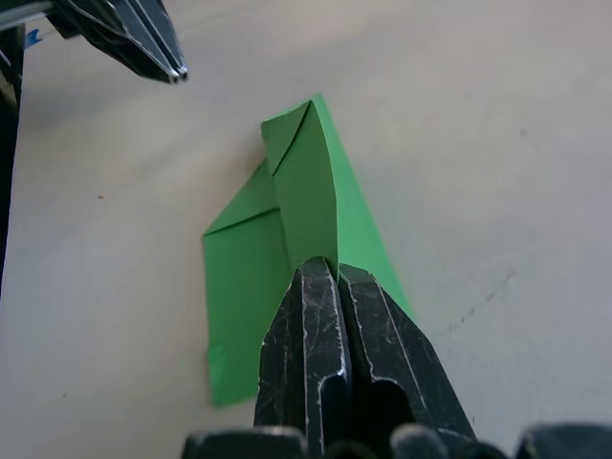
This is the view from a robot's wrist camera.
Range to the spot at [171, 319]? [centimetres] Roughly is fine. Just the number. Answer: 14
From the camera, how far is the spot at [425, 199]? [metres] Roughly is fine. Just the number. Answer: 0.14
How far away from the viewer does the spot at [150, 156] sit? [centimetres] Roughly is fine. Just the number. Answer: 20
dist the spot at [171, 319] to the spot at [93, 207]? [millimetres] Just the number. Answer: 88
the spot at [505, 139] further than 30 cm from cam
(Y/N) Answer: N
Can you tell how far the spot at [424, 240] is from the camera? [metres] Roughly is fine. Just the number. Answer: 0.13
